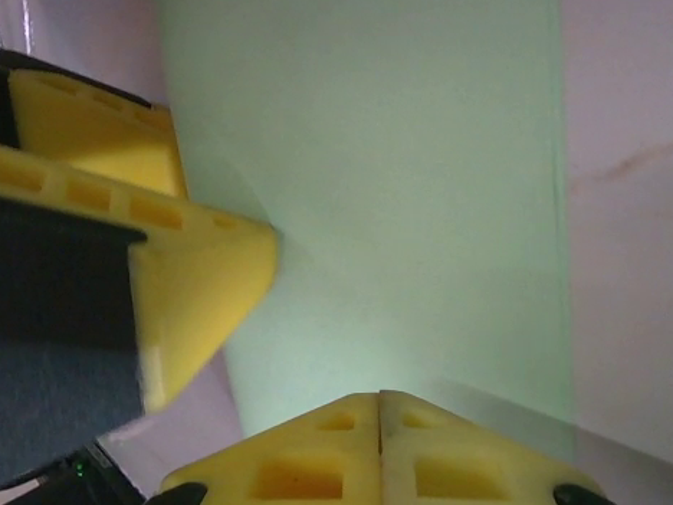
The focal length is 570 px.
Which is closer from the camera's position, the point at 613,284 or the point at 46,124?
the point at 613,284

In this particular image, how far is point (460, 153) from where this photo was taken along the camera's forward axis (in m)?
0.092

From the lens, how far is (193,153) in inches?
5.89

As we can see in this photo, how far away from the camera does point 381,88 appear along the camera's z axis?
0.102m

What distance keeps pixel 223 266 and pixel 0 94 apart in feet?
0.252

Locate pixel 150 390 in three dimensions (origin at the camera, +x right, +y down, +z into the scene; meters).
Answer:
(-0.034, 0.025, 0.106)

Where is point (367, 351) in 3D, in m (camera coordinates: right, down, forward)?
(0.007, 0.022, 0.124)

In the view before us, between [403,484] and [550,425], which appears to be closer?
[403,484]

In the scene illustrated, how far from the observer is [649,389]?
8.0cm

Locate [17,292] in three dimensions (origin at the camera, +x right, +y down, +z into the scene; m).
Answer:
(-0.048, 0.006, 0.089)

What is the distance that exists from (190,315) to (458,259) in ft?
0.166

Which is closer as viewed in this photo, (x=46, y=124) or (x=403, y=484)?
(x=403, y=484)

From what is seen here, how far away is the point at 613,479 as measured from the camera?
9.0 centimetres

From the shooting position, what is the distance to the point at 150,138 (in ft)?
0.505

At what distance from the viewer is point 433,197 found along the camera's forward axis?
10.0 cm

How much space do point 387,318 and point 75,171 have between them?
0.221 ft

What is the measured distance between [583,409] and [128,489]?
0.386 meters

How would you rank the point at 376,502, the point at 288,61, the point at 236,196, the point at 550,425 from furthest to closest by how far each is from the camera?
the point at 236,196, the point at 288,61, the point at 550,425, the point at 376,502

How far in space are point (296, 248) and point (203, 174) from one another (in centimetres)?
3.5

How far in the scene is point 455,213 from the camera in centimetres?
9.8

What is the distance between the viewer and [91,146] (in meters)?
0.150

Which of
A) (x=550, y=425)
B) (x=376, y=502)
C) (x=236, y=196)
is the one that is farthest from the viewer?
(x=236, y=196)

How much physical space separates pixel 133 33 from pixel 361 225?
0.109 meters
